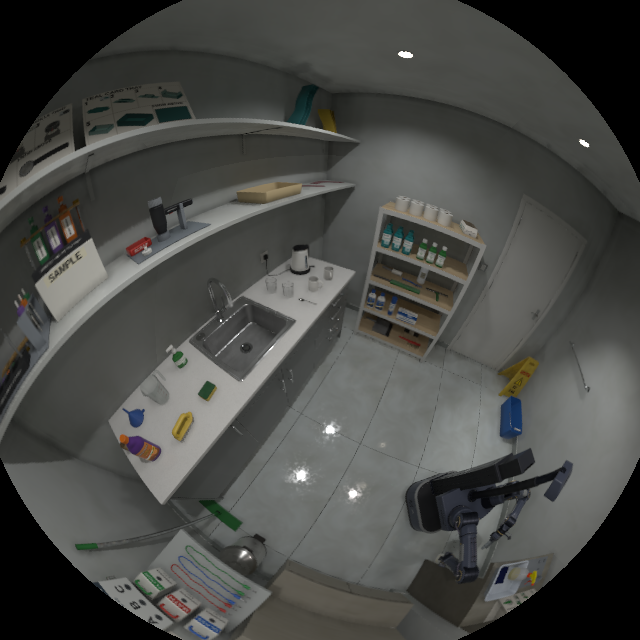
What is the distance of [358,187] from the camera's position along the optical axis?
5.817ft

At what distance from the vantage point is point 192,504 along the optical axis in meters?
1.03

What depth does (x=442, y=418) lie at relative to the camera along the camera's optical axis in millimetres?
1719

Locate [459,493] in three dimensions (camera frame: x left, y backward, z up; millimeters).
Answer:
(-853, -761, -1061)

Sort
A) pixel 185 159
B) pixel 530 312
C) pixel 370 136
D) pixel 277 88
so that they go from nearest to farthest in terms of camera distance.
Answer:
1. pixel 185 159
2. pixel 277 88
3. pixel 370 136
4. pixel 530 312

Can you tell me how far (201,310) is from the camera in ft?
4.00

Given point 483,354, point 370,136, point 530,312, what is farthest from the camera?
point 483,354

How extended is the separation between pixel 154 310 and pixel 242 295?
0.70 meters

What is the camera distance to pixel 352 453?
152.2 cm

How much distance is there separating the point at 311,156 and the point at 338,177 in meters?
0.41

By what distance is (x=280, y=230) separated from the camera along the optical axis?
1624 mm

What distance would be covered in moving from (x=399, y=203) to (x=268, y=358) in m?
1.49

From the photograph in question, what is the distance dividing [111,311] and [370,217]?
2218 millimetres

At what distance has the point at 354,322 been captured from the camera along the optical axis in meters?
2.65

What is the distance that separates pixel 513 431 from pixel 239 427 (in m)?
2.76

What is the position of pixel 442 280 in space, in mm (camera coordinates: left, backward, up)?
(-1288, -1923, 415)

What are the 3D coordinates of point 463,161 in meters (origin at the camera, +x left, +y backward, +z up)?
(-1.212, -1.111, 1.338)

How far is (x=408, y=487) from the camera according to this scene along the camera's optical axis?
126.6cm

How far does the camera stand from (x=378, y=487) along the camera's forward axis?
129.2 centimetres

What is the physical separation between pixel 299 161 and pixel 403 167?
3.032 ft

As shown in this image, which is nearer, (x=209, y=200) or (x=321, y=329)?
(x=209, y=200)

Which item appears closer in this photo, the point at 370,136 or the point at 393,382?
the point at 370,136

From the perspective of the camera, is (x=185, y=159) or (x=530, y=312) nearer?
(x=185, y=159)
